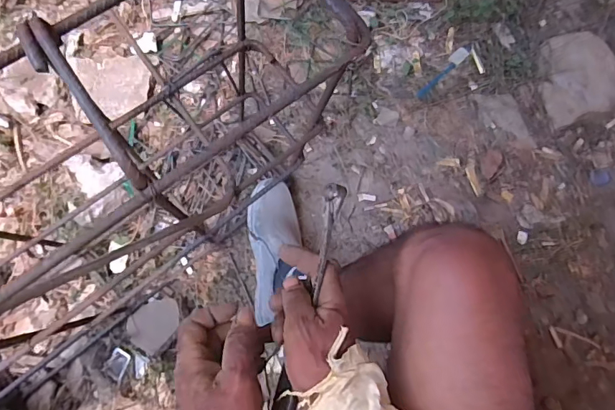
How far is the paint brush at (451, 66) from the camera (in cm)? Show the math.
Opposite edges: (417, 96), (469, 46)
Real size across the line of sight ≈ 15.6 cm
Apparent size = √((469 − 417)² + (96 − 46)²) = 72 px
Focal length ≈ 440 px
Depth = focal length × real size ÷ apparent size = 440 × 15.6 ÷ 72 = 95.3 cm
